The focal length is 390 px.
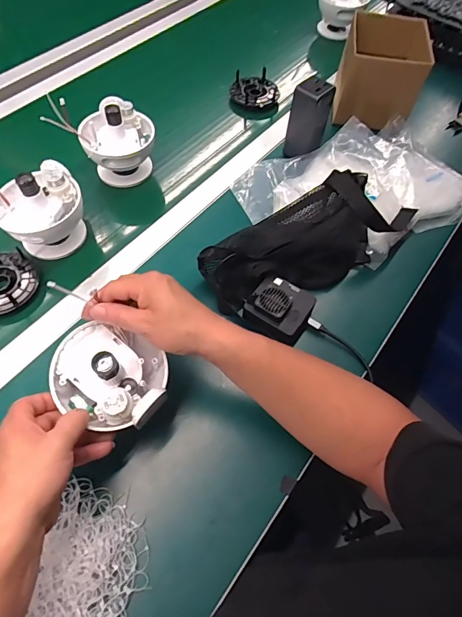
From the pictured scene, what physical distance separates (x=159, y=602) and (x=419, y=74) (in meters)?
0.791

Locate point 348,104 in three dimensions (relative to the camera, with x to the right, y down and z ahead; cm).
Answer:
(20.9, -36.2, 70.0)

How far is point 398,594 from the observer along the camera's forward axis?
24.4 centimetres

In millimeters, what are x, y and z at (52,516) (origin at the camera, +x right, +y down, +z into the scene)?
(-154, 179, 340)

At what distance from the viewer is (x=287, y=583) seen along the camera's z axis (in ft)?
1.092

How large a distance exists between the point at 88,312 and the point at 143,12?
35.30 inches

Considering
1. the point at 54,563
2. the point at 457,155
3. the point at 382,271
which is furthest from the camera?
the point at 457,155

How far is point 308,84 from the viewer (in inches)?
23.44

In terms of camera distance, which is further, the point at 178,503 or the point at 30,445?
the point at 178,503

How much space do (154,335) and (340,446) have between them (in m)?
0.209

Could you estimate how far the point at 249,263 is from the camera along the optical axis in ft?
1.744

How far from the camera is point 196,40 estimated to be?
3.198 feet

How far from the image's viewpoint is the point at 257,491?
0.438m

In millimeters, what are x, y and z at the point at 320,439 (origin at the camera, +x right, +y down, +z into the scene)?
(89, 129, 388)

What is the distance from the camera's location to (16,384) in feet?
1.602

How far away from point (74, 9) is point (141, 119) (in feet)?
4.430

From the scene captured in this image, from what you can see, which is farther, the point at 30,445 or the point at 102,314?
the point at 102,314

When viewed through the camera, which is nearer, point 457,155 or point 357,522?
point 357,522

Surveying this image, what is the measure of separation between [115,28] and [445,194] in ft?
2.726

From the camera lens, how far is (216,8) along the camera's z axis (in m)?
0.931

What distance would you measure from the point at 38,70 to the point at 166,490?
0.864 meters

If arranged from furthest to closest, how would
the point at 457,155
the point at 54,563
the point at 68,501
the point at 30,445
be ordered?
the point at 457,155 > the point at 68,501 > the point at 54,563 > the point at 30,445

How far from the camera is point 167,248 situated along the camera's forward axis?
2.087 ft
